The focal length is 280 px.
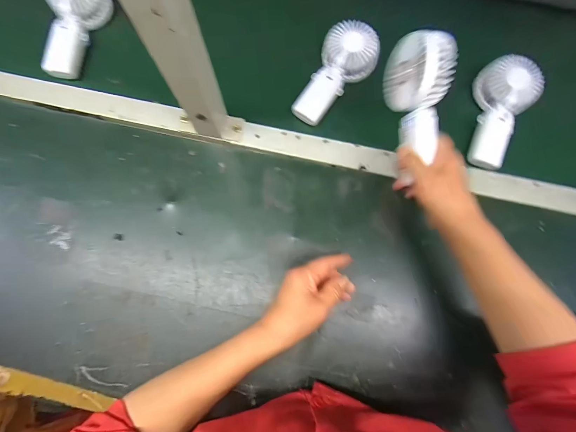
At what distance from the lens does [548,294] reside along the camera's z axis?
271 millimetres

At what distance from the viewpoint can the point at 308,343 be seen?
1.241ft

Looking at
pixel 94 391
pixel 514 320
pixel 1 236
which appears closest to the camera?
pixel 514 320

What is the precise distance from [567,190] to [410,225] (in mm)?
242

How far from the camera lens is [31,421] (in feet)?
2.040

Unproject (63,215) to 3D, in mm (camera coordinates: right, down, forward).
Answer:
(-332, -1, 411)

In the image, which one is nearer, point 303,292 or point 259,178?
point 303,292

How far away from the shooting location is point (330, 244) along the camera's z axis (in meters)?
0.409

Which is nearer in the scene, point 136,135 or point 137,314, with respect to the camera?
point 137,314

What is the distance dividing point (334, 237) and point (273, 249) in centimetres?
9.2

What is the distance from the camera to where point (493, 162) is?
0.443m

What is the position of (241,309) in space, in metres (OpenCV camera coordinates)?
(-0.065, 0.130, 0.389)

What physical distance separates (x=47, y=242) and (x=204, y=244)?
22.5 cm

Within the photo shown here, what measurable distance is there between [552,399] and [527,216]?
0.269 m

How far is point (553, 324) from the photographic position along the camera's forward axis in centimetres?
26.0

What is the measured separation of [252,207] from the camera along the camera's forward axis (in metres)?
0.414

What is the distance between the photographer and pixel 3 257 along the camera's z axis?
0.398 metres

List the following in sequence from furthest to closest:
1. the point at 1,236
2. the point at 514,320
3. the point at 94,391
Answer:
the point at 1,236 > the point at 94,391 > the point at 514,320

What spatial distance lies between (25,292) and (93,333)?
113 mm

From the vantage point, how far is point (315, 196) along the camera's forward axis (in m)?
0.425

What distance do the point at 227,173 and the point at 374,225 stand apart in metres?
0.236

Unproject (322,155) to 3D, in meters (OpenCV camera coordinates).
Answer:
(0.055, -0.096, 0.440)

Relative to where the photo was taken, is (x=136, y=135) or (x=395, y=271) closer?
(x=395, y=271)
